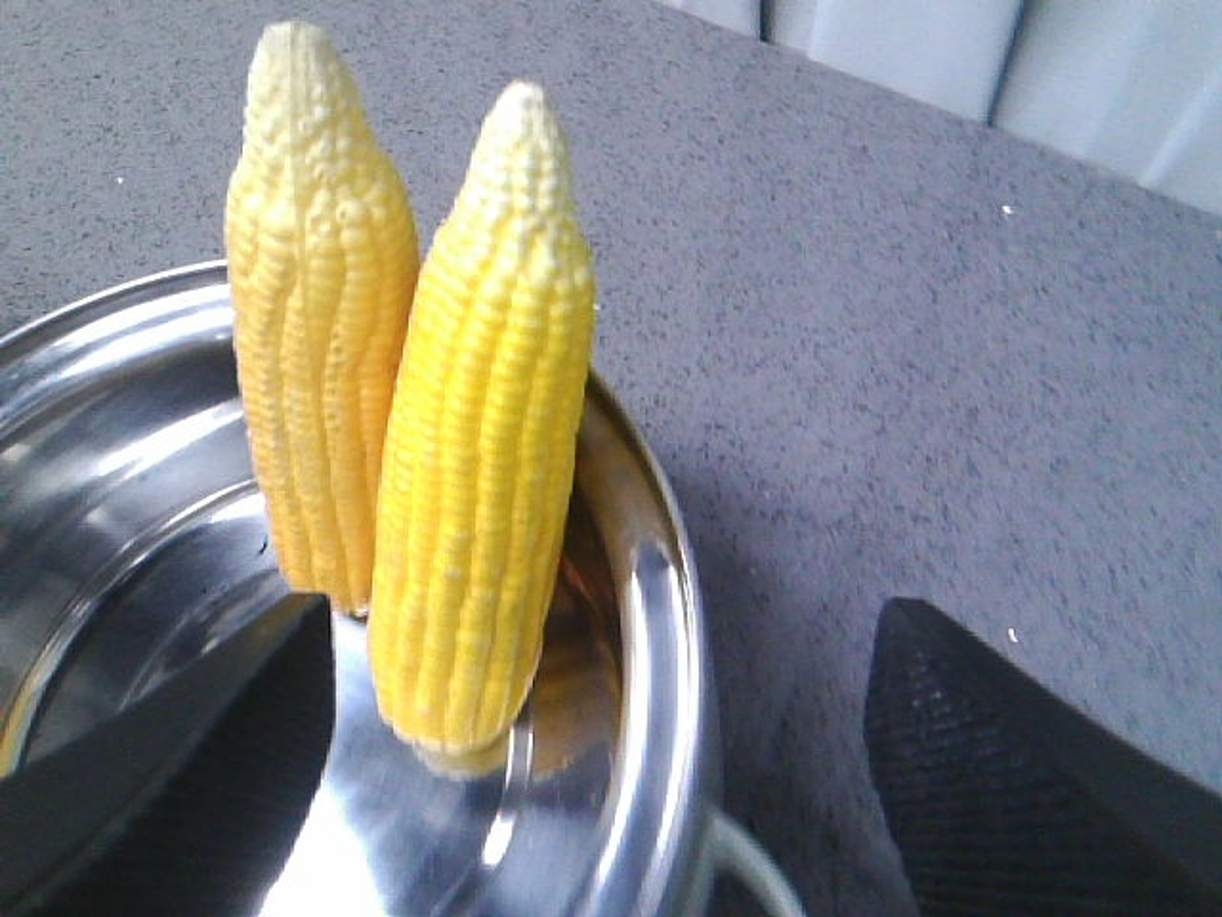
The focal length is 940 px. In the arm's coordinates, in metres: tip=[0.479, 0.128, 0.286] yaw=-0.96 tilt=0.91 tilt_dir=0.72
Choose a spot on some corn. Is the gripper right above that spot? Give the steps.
Corn: at (489, 392)
Going straight down, the gripper lands at: (661, 795)
Error right in the picture ≈ -0.034 m
Error up in the picture ≈ 0.077 m
Picture right, in the arm's axes = (cos(yaw), sin(yaw)) = (cos(-0.96), sin(-0.96)) = (0.574, -0.819)
Picture up, in the arm's axes = (-sin(yaw), cos(yaw)) = (0.819, 0.574)
Move = error right × picture right + error up × picture up = -0.034 × (0.574, -0.819) + 0.077 × (0.819, 0.574) = (0.044, 0.072) m
New position = tip + move = (0.479, 0.128) + (0.044, 0.072) = (0.523, 0.200) m
Distance to move = √(0.044² + 0.072²) = 0.084 m
Lined up (within 0.02 m)? 0.084 ≥ 0.02, so no
